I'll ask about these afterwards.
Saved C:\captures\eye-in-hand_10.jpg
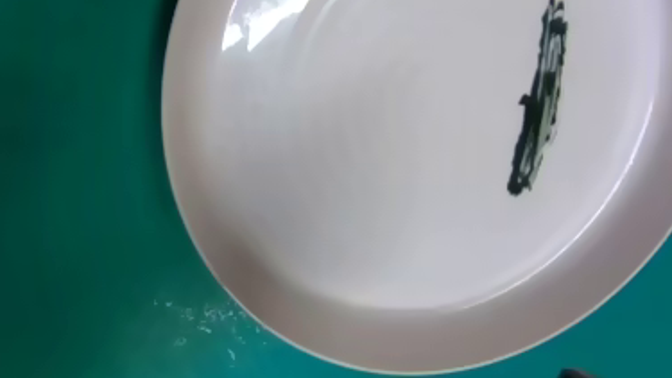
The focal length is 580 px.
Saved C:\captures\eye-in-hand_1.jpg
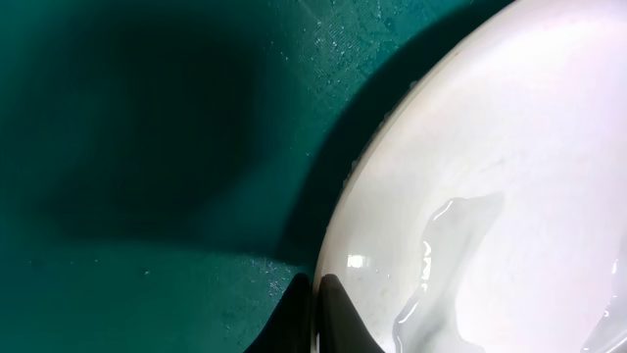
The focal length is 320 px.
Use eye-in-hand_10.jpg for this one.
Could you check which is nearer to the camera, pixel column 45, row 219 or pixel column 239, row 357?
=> pixel column 45, row 219
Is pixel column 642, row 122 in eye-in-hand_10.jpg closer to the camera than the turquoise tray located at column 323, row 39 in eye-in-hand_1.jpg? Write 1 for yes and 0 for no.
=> 0
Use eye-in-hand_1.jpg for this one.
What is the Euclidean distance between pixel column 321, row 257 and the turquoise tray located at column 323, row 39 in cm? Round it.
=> approximately 6 centimeters
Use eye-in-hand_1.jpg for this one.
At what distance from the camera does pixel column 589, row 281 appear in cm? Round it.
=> approximately 13 centimeters
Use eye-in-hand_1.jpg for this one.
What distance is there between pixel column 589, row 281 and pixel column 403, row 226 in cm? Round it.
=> approximately 10 centimeters
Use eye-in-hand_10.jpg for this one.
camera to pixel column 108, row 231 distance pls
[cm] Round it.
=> approximately 19 centimeters
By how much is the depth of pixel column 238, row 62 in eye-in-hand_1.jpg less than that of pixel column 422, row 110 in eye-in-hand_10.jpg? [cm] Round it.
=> 12 centimeters
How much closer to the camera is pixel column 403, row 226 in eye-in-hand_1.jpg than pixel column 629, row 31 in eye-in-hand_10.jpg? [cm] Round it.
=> 11 centimeters
